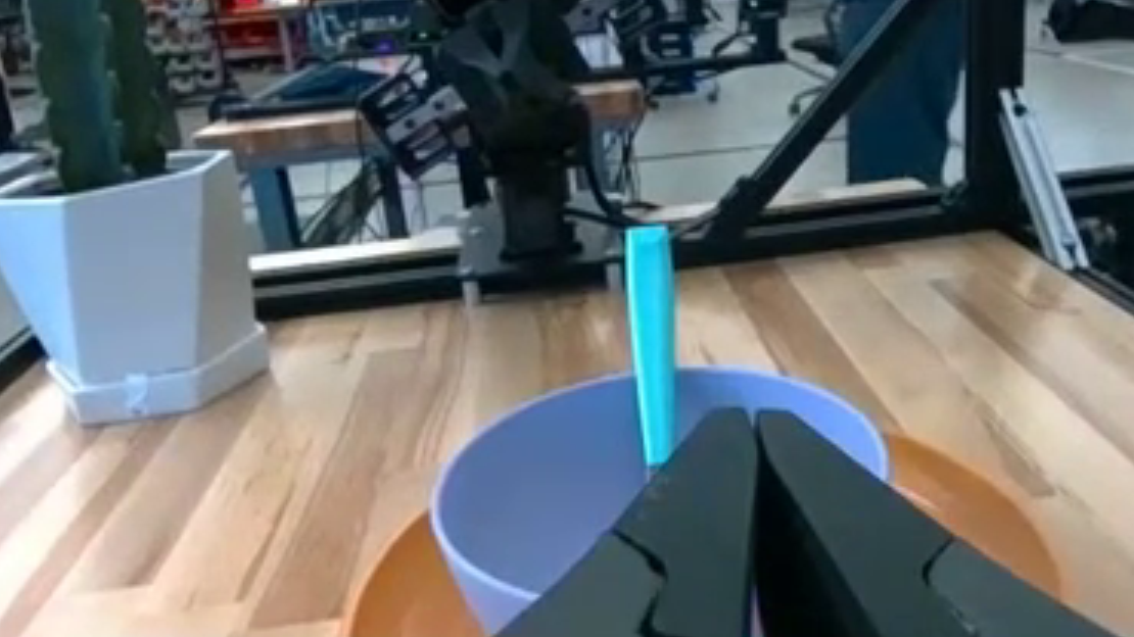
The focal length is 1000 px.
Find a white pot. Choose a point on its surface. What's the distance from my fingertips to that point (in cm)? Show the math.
Where the fingertips would meet: pixel (768, 461), depth ≈ 11.0 cm
White pot: pixel (121, 258), depth ≈ 58.7 cm
Forward = object depth − fingertip depth = 58.7 − 11.0 = 47.7 cm
Right of the fingertips ≈ -34.0 cm
Down from the fingertips ≈ -3.7 cm
Distance = √(forward² + right² + down²) = √(47.7² + (-34.0)² + (-3.7)²) = 58.7 cm
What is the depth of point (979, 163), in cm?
78.7
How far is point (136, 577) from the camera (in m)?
0.447
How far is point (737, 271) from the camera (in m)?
0.776
